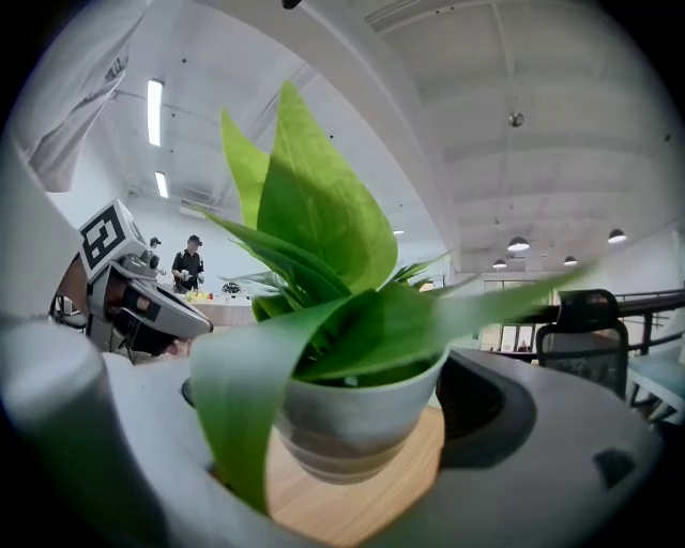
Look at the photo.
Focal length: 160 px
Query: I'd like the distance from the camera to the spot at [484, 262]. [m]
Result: 5.066
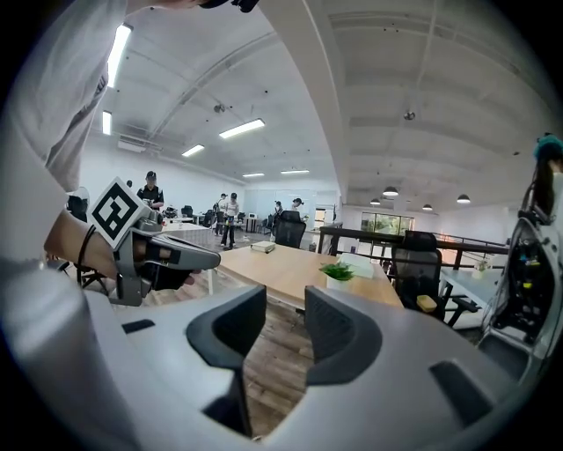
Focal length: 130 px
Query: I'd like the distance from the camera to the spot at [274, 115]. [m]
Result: 2.880
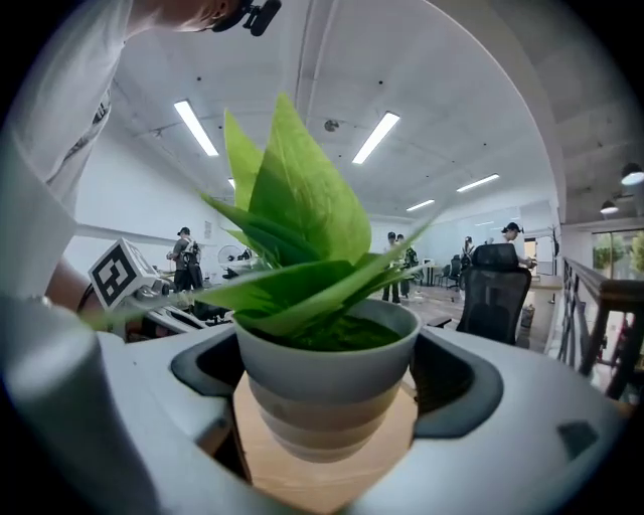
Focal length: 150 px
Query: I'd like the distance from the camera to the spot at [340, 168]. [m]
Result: 3.943
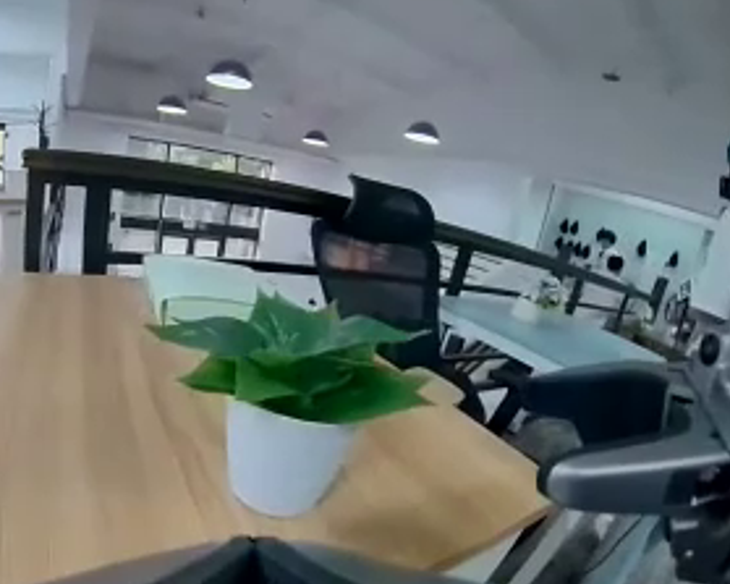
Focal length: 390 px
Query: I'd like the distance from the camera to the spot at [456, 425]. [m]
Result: 0.509
